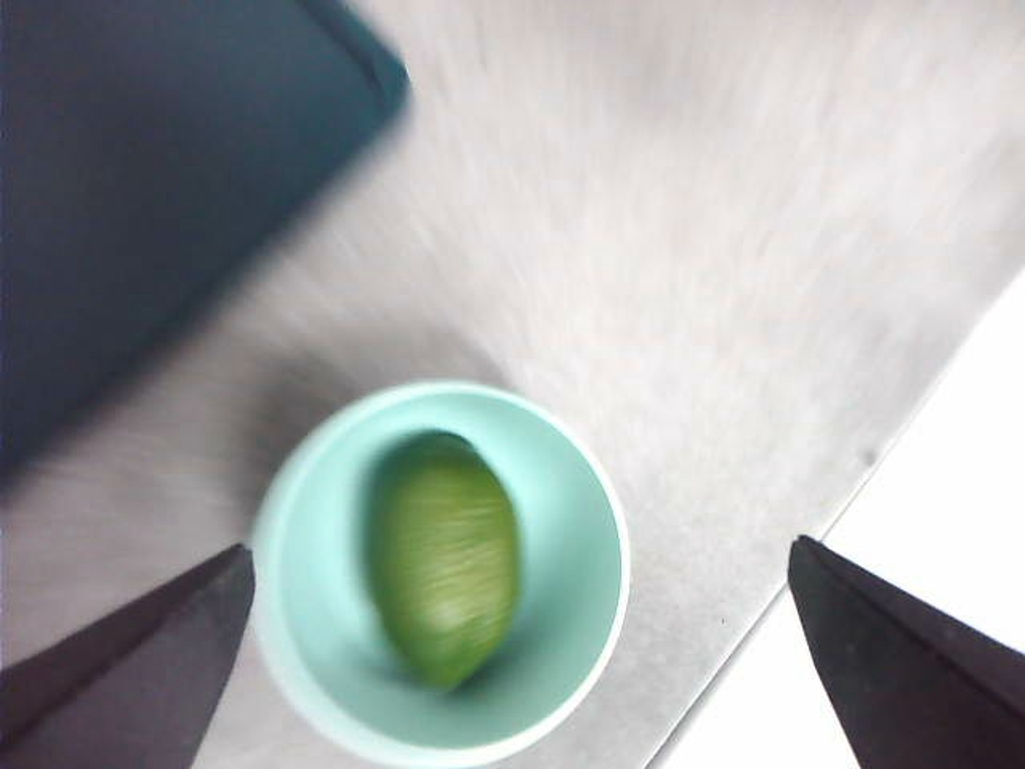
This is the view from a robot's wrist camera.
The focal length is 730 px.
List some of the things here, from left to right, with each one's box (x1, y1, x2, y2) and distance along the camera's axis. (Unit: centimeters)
light green bowl: [253, 381, 629, 767]; 24.8 cm
green avocado: [368, 431, 519, 689]; 24.5 cm

